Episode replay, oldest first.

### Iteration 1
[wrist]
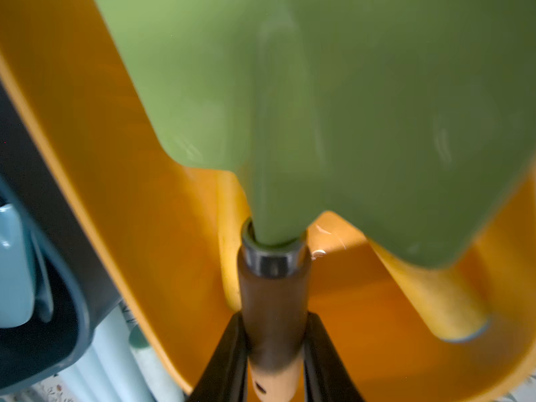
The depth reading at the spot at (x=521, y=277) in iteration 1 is 8 cm.
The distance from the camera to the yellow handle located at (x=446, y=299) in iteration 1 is 9 cm.

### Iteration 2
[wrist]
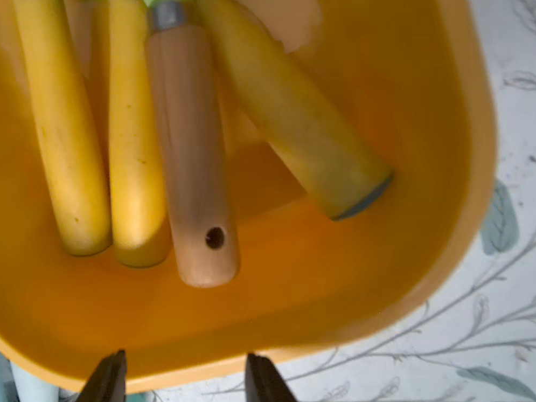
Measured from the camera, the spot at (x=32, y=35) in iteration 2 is 11 cm away.
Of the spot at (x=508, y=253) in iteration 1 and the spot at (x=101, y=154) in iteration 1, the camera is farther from the spot at (x=101, y=154) in iteration 1.
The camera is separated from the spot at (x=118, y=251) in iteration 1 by 11 cm.
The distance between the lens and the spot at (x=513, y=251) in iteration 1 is 8 cm.
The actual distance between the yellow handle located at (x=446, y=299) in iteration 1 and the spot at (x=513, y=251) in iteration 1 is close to 3 cm.
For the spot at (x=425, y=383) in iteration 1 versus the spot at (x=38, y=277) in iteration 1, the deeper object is the spot at (x=38, y=277) in iteration 1.
